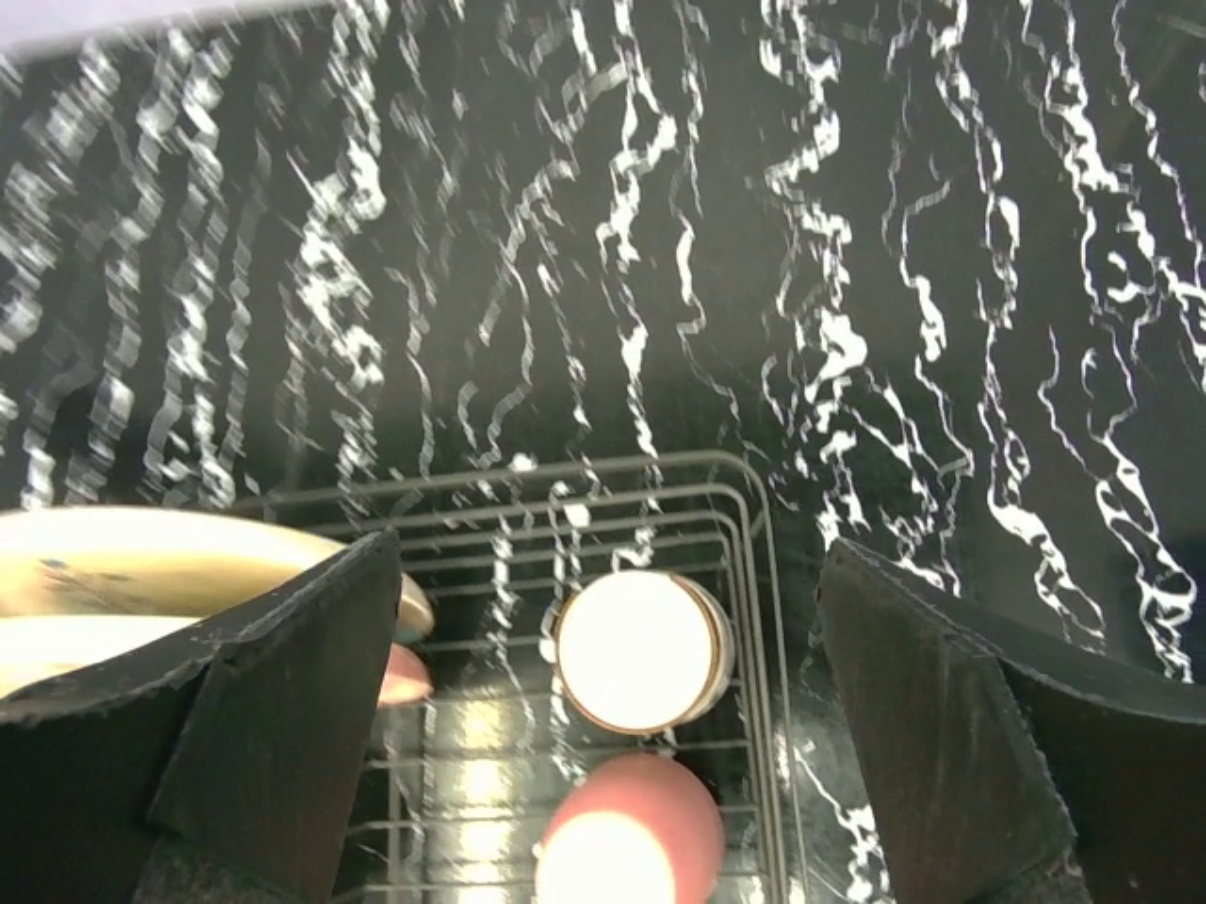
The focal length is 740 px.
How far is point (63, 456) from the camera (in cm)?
51.5
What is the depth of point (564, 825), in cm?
27.9
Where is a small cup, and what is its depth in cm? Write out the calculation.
Location: (643, 635)
Edges: (645, 571), (645, 733)
Size in pixels = 733 − 571 = 162 px
True size ≈ 6.6 cm
Distance = focal length × true size / size in pixels = 740 × 6.6 / 162 = 30.1 cm
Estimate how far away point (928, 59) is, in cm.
48.4
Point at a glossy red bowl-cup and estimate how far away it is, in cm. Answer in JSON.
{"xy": [634, 837], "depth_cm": 26.8}
